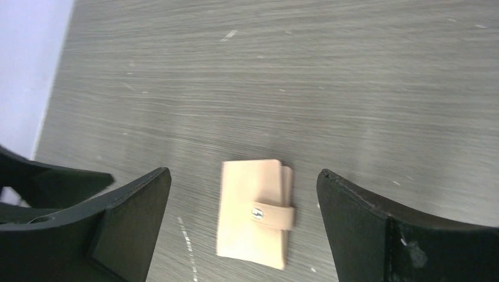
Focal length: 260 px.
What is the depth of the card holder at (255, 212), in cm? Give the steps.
Actual size: about 10.5 cm
Opposite edges: (252, 261), (260, 159)
Size in the image = sqrt((260 - 252)^2 + (261 - 159)^2) = 102 px
Depth = focal length * actual size / size in the image = 260 * 10.5 / 102 = 26.8 cm
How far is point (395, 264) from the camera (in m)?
0.07
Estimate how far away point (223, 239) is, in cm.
27.8
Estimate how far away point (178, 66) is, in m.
0.37
